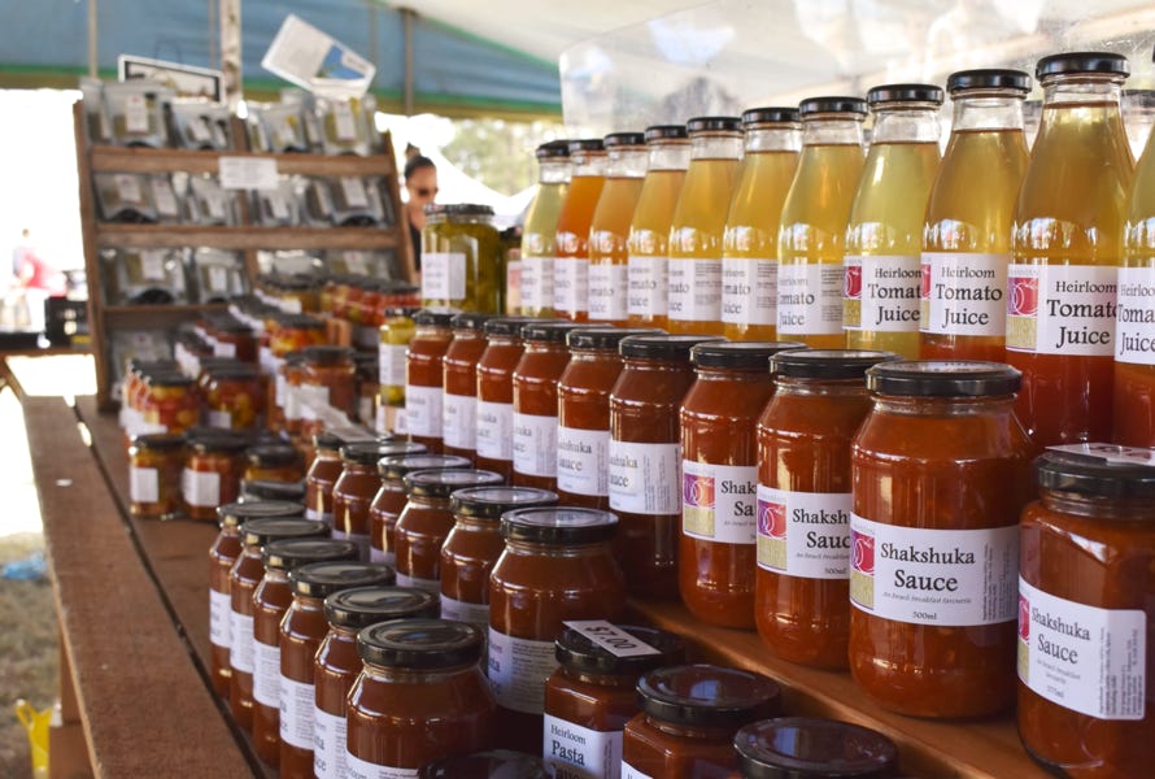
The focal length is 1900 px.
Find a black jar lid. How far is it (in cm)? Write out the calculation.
Position in the image: (944, 378)
Edges: (867, 378), (1021, 378)
Size in pixels = 1021 − 867 = 154 px
Actual size ≈ 6.5 cm
Distance = focal length × actual size ÷ size in pixels = 1900 × 6.5 ÷ 154 = 80.2 cm
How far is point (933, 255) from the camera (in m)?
0.885
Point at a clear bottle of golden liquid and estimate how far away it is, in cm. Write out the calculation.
Position in the image: (1069, 252)
Edges: (1054, 443), (1085, 53)
Size in pixels = √((1085 − 1054)² + (443 − 53)²) = 391 px
Actual size ≈ 17.2 cm
Distance = focal length × actual size ÷ size in pixels = 1900 × 17.2 ÷ 391 = 83.6 cm
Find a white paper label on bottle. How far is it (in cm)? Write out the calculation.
Position in the image: (933, 573)
Edges: (850, 565), (1015, 581)
Size in pixels = √((1015 − 850)² + (581 − 565)²) = 166 px
Actual size ≈ 7.0 cm
Distance = focal length × actual size ÷ size in pixels = 1900 × 7.0 ÷ 166 = 80.1 cm
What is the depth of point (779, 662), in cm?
90.1
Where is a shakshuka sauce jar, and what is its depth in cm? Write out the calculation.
Position in the image: (937, 538)
Edges: (929, 714), (942, 364)
Size in pixels = √((942 − 929)² + (714 − 364)²) = 350 px
Actual size ≈ 14.8 cm
Distance = focal length × actual size ÷ size in pixels = 1900 × 14.8 ÷ 350 = 80.3 cm
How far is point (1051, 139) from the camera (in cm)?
84.2
